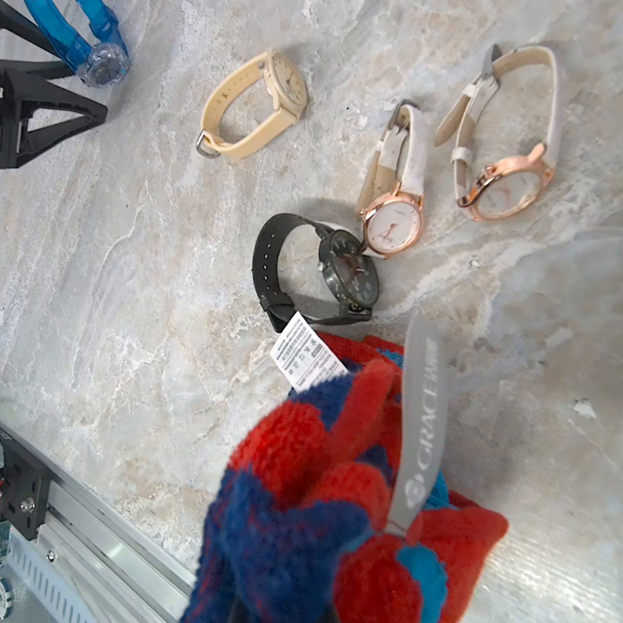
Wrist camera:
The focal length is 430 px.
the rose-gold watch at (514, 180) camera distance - 0.18 m.
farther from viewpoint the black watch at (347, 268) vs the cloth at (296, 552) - The black watch.
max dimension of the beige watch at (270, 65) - 0.08 m.
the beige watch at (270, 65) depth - 0.24 m.
